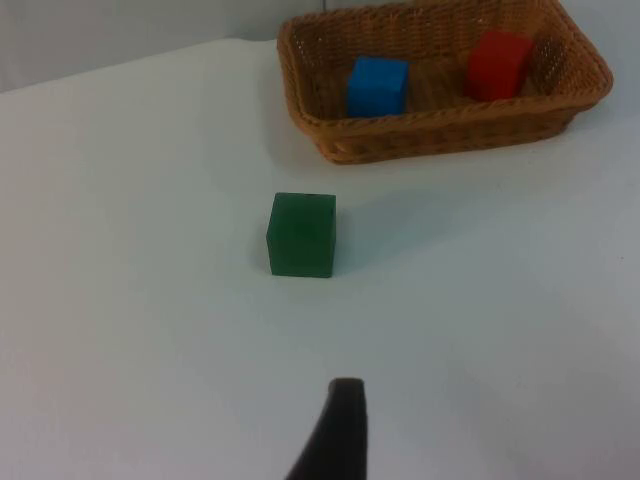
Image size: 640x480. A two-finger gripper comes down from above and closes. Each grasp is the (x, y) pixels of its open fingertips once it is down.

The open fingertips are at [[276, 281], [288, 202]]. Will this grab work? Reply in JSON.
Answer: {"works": true}

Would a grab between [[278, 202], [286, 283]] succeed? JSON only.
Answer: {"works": true}

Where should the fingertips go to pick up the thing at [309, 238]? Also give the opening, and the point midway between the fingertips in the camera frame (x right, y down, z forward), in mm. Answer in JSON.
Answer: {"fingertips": [[260, 238], [347, 242]], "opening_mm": 72, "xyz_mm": [-16, -9, 501]}

